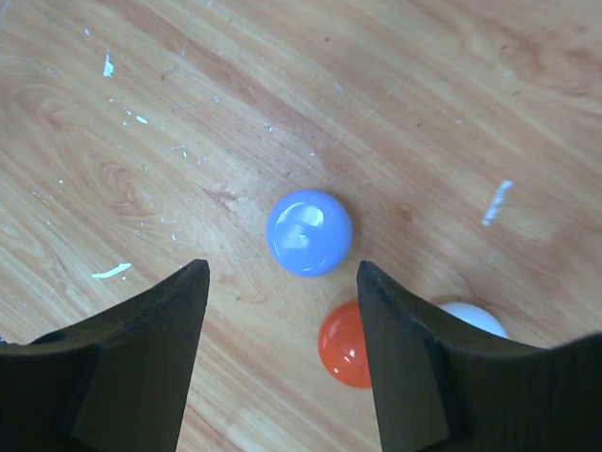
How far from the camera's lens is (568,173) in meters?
0.190

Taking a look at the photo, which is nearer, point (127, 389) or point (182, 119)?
point (127, 389)

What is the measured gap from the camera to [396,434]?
0.096 meters

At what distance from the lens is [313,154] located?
218mm

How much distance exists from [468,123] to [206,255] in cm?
17.3

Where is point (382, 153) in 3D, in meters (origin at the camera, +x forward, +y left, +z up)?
(0.209, -0.046, 0.041)

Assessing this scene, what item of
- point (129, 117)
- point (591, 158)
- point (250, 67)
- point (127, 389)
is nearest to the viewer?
point (127, 389)

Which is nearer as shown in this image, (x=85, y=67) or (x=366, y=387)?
(x=366, y=387)

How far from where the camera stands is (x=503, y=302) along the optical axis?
20.4 cm

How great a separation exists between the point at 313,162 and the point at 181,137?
8.7cm

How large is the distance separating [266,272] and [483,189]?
0.437ft

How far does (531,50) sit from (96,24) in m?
0.261

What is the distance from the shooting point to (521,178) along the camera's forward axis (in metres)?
0.195

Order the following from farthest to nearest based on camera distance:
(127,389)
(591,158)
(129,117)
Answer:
(129,117) → (591,158) → (127,389)

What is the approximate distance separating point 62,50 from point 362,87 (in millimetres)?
205

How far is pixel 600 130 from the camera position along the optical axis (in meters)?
0.184

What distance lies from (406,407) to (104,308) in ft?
0.802

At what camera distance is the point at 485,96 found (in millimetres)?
194

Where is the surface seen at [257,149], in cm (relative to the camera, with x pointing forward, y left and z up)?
(22.5, 2.6, 4.6)

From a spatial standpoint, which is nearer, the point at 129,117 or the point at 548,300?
the point at 548,300

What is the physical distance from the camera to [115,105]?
0.244m

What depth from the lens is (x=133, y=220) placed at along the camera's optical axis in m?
0.251

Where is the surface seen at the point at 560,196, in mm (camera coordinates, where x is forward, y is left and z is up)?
(192, -134, 15)
